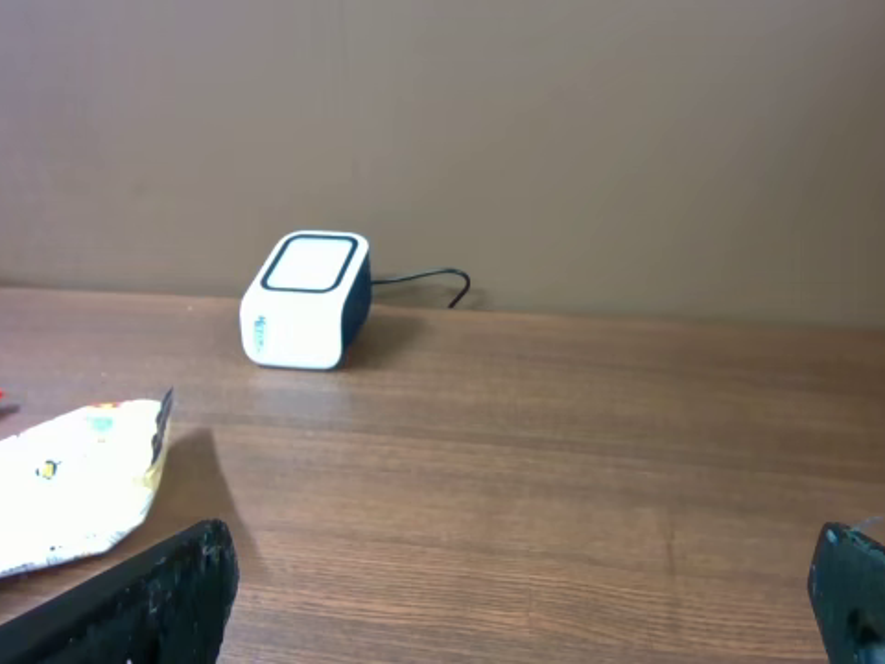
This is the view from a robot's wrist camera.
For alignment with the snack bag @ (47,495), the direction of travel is left.
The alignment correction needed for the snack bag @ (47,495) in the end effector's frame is 25.0 centimetres to the left and 13.6 centimetres down.
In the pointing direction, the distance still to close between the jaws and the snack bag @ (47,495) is 17.2 centimetres.
